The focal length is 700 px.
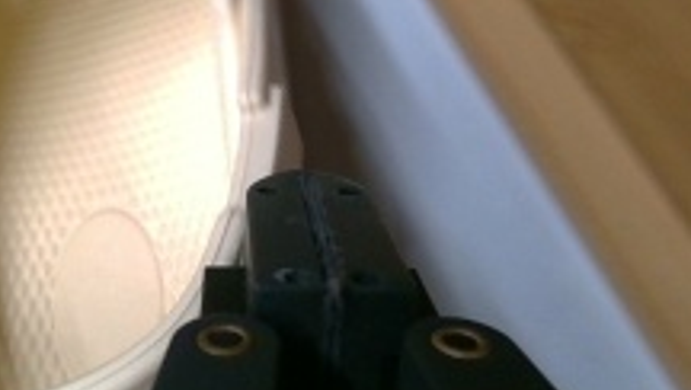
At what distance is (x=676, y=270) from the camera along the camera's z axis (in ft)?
0.576

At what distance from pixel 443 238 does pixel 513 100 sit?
4.2 centimetres

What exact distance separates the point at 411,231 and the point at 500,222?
0.023 m

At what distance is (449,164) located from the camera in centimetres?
19.1

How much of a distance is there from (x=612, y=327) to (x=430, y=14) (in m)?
0.097

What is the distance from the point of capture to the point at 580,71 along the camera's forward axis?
0.195m

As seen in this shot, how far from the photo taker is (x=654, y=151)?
18.7 cm

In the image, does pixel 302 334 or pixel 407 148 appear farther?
pixel 407 148

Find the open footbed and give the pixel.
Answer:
(68,161)

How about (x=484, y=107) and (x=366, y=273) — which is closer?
(x=366, y=273)

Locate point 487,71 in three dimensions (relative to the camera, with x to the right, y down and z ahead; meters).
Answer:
(0.038, -0.034, 0.196)

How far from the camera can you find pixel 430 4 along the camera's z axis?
0.207 meters

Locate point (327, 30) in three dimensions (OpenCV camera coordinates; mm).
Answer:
(-6, -49, 206)

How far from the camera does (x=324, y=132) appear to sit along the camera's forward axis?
19.4cm

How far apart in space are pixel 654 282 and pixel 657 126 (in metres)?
0.042

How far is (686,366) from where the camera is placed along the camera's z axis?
0.169 meters

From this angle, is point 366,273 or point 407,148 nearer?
point 366,273

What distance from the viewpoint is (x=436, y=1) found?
0.205m
